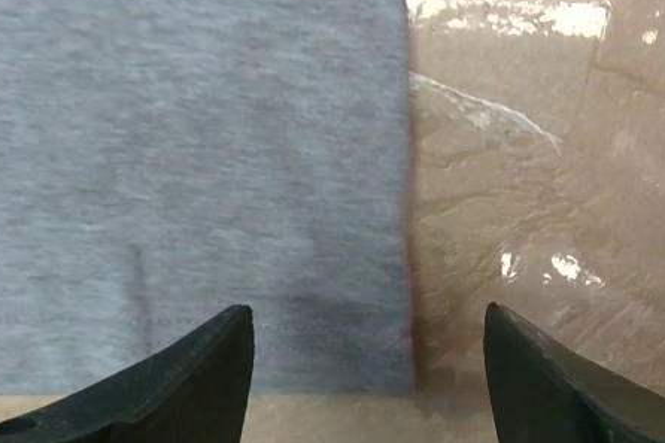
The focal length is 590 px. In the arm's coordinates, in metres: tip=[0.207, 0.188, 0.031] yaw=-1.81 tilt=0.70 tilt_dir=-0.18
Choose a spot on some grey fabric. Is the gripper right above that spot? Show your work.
Grey fabric: pixel (146, 76)
Spot straight below the gripper: (371, 298)
Gap right in the picture: about -0.059 m
Gap up in the picture: about 0.062 m
Picture right, in the arm's axes = (cos(yaw), sin(yaw)) = (cos(-1.81), sin(-1.81)) = (-0.237, -0.972)
Picture up, in the arm's axes = (-sin(yaw), cos(yaw)) = (0.972, -0.237)
Move = gap right * picture right + gap up * picture up = -0.059 * (-0.237, -0.972) + 0.062 * (0.972, -0.237) = (0.074, 0.043) m
Target = tip + move = (0.207, 0.188) + (0.074, 0.043) = (0.281, 0.231) m
Distance to move = sqrt(0.074^2 + 0.043^2) = 0.086 m
Lined up (within 0.02 m)? 0.086 >= 0.02, so no
